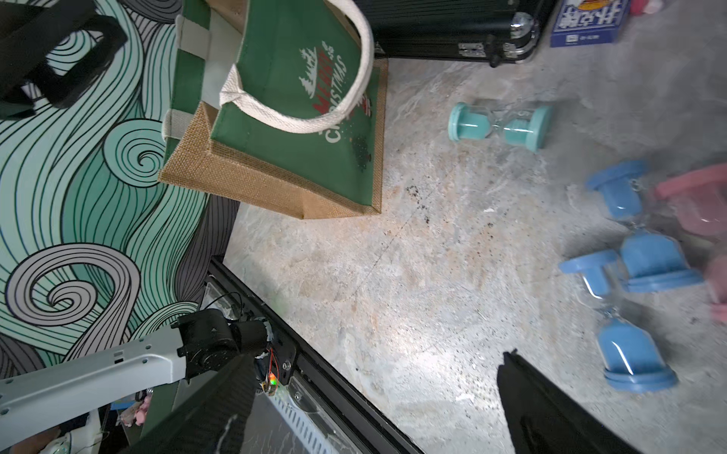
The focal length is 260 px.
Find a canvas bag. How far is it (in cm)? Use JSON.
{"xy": [311, 175], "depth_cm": 30.4}
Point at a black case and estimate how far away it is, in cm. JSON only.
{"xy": [420, 29], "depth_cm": 33.9}
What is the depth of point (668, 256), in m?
0.205
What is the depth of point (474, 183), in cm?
32.7
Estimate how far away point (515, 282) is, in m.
0.284
